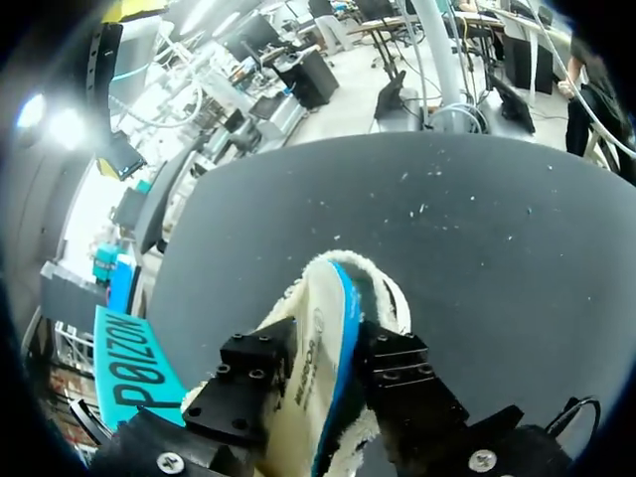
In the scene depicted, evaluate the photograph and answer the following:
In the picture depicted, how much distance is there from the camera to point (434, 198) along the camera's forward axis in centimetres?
15.1

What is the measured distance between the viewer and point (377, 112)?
77.7 cm

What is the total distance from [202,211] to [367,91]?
6.359ft

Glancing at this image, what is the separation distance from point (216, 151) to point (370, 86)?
87.45 inches

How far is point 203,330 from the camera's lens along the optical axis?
232 mm

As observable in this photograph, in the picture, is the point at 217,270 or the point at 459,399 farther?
the point at 217,270

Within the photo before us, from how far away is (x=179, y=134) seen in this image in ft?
9.631

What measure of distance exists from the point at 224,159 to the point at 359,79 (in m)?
1.998

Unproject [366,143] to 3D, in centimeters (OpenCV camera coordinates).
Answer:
(4.3, -11.4, 21.1)

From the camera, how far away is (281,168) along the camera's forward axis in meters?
0.269

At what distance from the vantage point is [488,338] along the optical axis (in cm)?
9.7

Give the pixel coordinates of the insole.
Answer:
(316, 318)

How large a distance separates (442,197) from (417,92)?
110.5 cm

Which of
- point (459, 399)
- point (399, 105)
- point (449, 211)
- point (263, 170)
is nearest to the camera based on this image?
point (459, 399)

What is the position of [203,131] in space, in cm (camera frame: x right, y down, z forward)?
(-227.2, -210.1, 292.1)

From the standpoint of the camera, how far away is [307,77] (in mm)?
1483

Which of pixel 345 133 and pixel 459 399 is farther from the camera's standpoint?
pixel 345 133

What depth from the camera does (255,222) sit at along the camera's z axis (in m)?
0.250
